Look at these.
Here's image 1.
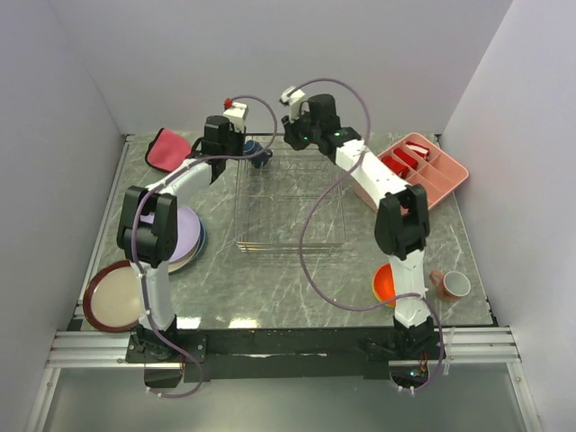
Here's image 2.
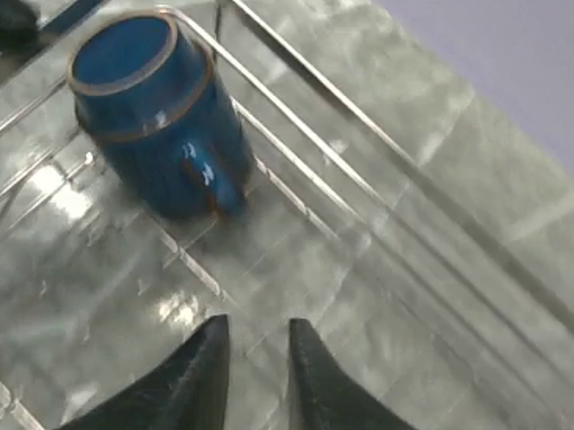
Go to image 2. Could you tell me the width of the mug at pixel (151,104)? That'd be about 0.059 metres.
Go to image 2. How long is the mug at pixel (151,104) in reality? My estimate is 0.091 metres.
